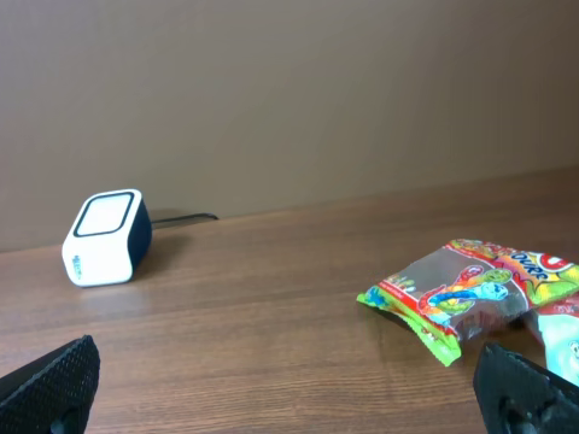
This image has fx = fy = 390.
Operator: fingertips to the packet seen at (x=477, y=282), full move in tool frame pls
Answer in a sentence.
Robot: Move the gripper 14.9 centimeters right, 10.6 centimeters down and 18.9 centimeters forward.
